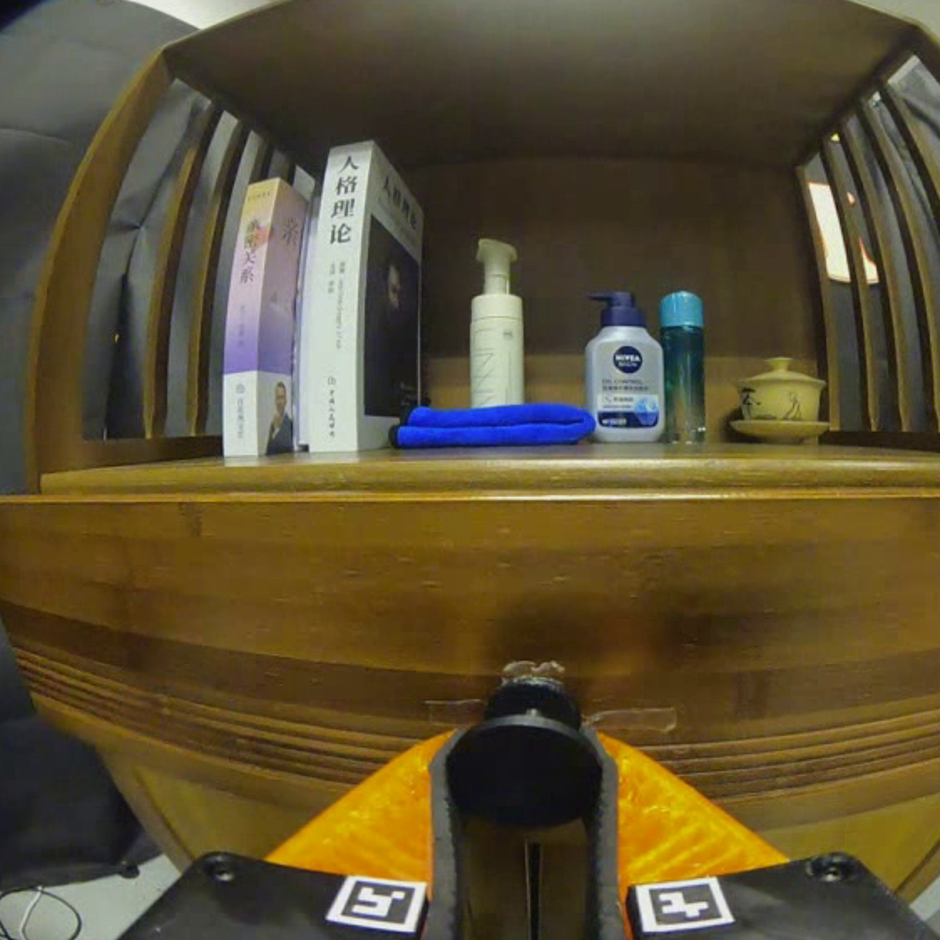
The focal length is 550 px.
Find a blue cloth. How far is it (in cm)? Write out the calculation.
Pixel: (534, 420)
Endpoints: (396, 428), (592, 422)
Apparent size = sqrt((592 - 396)^2 + (428 - 422)^2) = 196 px
True size ≈ 13.6 cm
Depth = focal length * true size / apparent size = 550 * 13.6 / 196 = 38.2 cm
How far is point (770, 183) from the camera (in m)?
0.462
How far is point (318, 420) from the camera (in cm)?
33.2
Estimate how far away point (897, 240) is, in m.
0.323
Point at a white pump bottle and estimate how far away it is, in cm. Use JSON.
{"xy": [497, 308], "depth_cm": 41.5}
